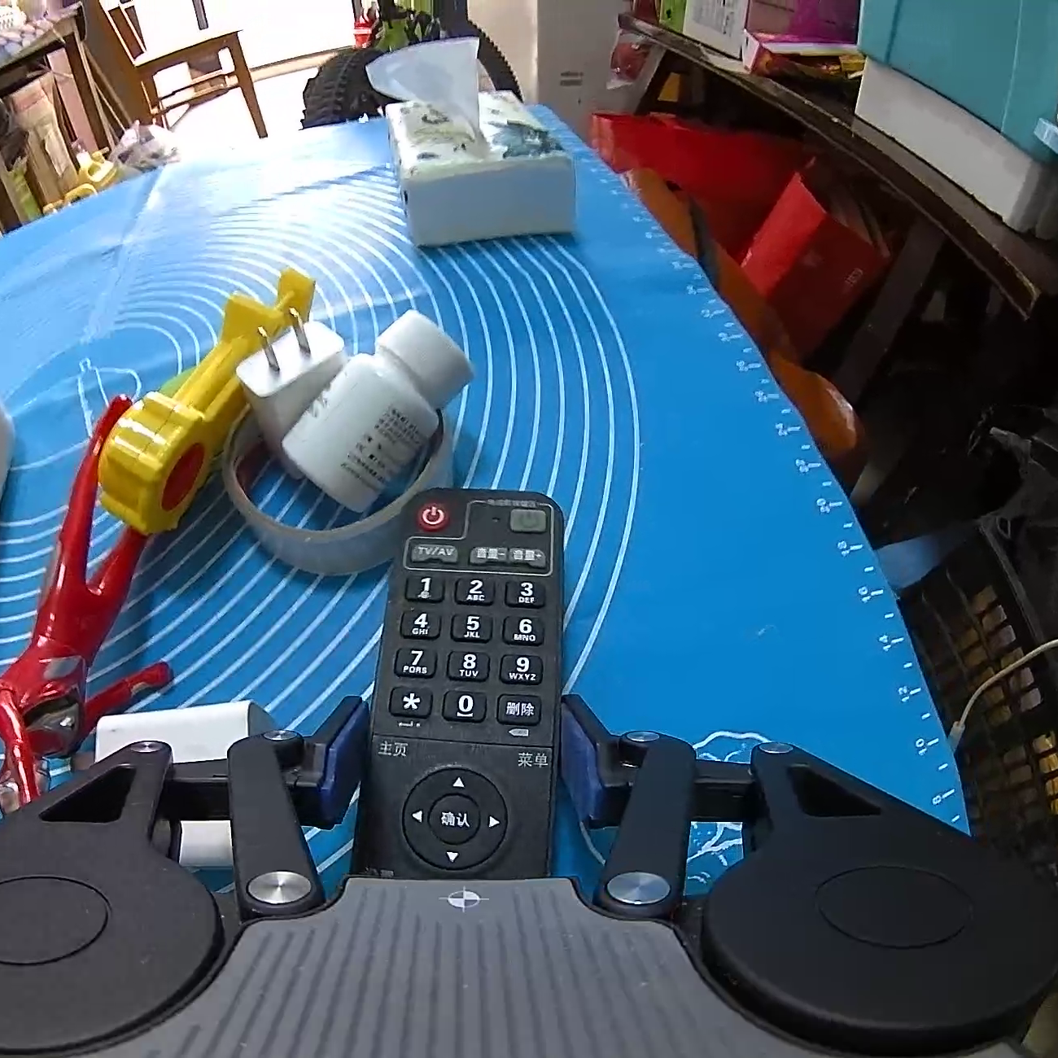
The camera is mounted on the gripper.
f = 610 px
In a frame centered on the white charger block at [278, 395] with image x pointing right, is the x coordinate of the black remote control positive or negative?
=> positive
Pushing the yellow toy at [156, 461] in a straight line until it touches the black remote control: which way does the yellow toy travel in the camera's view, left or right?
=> right
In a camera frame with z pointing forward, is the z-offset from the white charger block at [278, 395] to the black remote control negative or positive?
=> negative
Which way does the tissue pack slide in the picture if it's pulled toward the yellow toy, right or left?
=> left
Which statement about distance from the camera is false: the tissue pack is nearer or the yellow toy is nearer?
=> the tissue pack is nearer
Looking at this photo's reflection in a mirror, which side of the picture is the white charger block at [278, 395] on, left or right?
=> right
